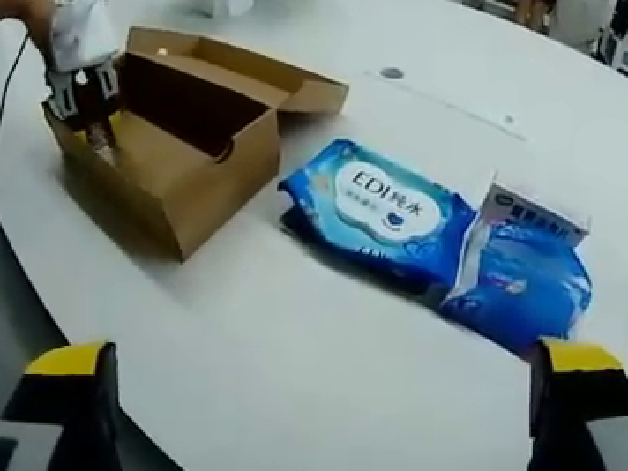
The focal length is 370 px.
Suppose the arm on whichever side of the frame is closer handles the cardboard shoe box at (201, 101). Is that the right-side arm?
No

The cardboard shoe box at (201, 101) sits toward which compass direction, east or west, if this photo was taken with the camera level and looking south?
East

